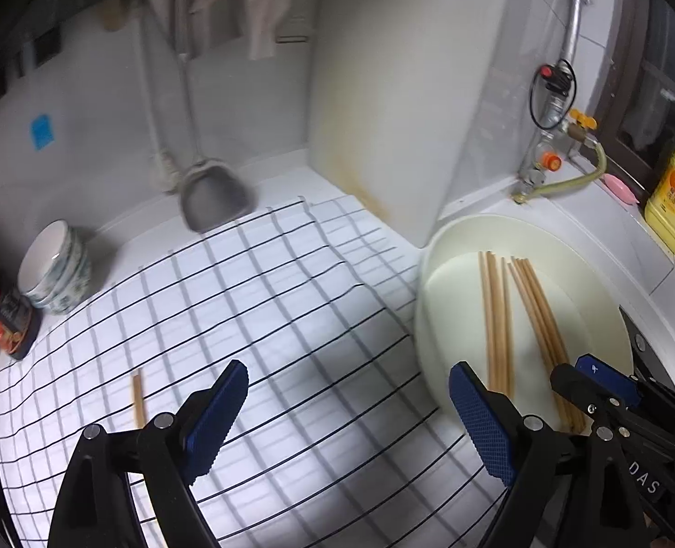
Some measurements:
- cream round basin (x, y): (441, 274)
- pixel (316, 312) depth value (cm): 29.5
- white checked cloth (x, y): (280, 302)
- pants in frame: No.
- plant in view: No.
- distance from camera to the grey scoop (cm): 33.7
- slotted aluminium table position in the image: Not in this picture.
